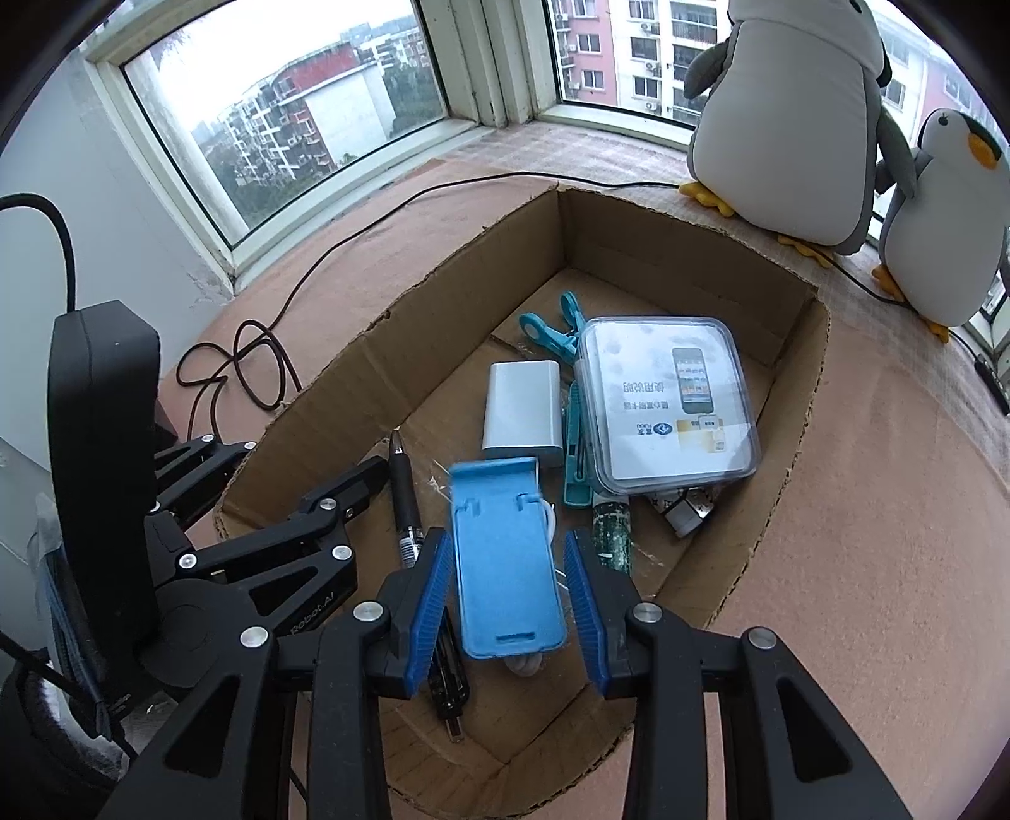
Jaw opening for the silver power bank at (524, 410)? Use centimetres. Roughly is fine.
3 centimetres.
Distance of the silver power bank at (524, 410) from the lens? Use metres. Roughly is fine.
0.17 metres.
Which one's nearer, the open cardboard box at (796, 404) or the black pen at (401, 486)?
The open cardboard box.
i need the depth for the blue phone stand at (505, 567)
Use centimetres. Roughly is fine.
14 centimetres.
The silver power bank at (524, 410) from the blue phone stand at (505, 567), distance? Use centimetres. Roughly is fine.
7 centimetres.
